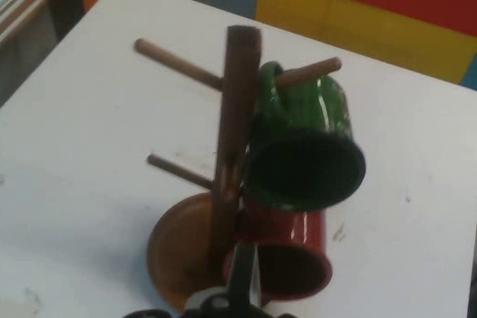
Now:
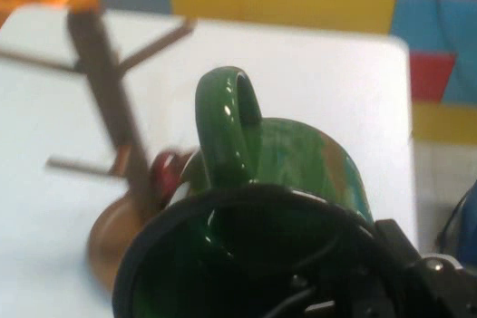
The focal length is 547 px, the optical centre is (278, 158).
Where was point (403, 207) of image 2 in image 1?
[462, 268]
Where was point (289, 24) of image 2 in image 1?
[366, 50]
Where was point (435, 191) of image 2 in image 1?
hidden
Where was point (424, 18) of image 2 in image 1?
out of view
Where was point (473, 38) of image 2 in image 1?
out of view
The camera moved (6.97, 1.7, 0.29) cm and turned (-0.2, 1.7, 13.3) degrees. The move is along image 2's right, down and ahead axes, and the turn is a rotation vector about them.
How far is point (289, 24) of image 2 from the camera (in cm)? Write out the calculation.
In image 1: (366, 50)
Lens distortion: small
Corrected for the turn = (366, 50) rotated by (0.2, -1.7, -13.3) degrees = (322, 33)
Shift in x = 322 - 289 = 33 px
Pixels from centre = 322 - 278 = 44 px
Depth = (focal length * move right - pixels from centre * move ahead) / shift = (547 * 6.97 - 44 * 0.29) / 33 = (3812.59 - 12.76) / 33 = 3799.83 / 33 = 115.1 cm
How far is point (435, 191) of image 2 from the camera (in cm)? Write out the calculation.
In image 1: hidden, so can't triangulate
Depth by eye: about 137.7 cm
